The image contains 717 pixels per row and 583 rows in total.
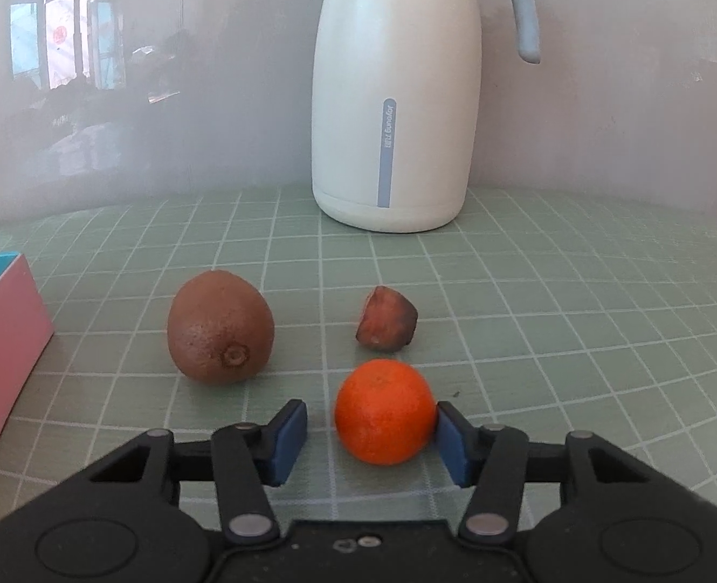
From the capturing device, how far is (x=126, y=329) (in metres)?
0.20

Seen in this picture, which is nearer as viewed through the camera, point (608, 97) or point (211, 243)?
point (211, 243)

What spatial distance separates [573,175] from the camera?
398mm

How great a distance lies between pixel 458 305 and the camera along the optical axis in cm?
22.7

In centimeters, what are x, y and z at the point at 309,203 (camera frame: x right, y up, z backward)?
(-4.2, 7.5, -33.8)

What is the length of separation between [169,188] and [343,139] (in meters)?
0.22

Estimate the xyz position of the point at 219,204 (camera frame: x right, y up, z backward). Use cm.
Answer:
(-12.4, 7.8, -33.7)

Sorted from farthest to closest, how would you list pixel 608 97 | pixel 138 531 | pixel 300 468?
pixel 608 97, pixel 300 468, pixel 138 531

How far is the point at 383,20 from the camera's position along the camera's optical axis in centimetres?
21.4

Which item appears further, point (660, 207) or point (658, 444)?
point (660, 207)

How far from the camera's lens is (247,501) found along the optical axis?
0.201ft

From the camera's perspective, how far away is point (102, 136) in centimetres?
33.5

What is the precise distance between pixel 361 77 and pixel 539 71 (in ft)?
0.72

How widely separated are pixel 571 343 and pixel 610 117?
323 millimetres

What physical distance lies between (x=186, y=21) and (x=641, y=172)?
53.3cm

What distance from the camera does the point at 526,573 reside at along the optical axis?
0.04 metres

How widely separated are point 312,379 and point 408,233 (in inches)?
6.08

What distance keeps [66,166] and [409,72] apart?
0.38m

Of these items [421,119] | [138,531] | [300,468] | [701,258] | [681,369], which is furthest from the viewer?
[701,258]

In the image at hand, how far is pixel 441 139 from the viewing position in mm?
258

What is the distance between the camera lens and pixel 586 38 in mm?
309

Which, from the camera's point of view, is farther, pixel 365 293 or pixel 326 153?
pixel 326 153

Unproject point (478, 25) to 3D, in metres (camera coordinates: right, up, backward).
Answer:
(0.083, 0.191, -0.231)
